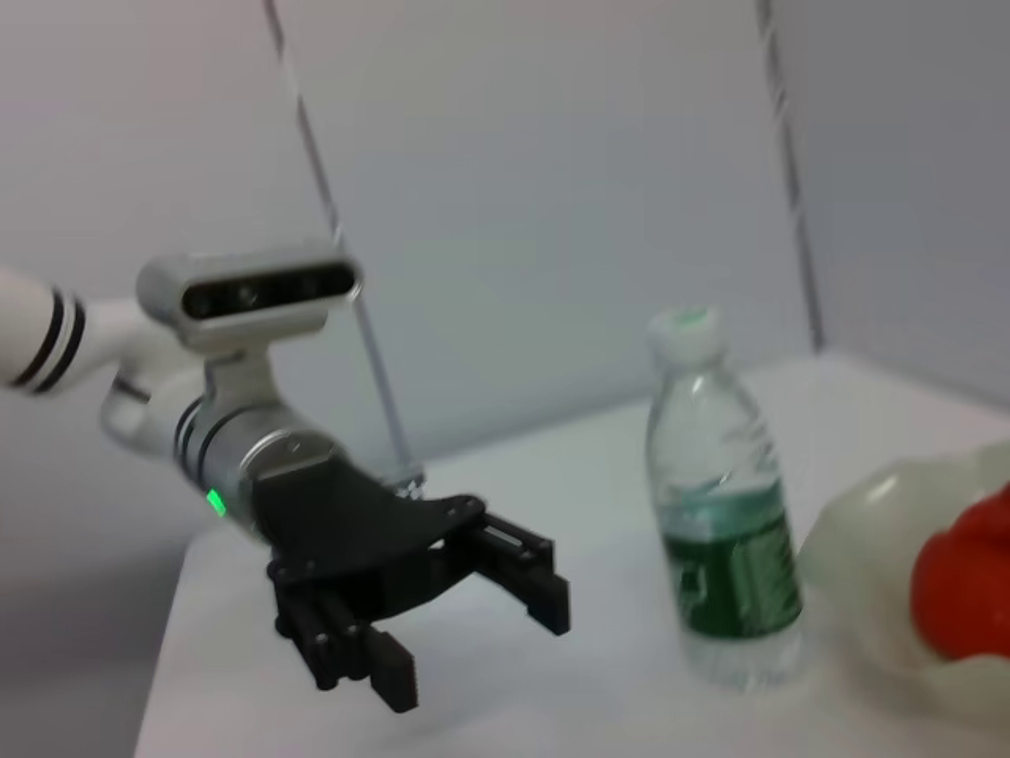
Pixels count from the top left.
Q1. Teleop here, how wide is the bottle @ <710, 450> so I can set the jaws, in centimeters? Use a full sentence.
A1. The width of the bottle @ <710, 450> is 5.6 centimeters.

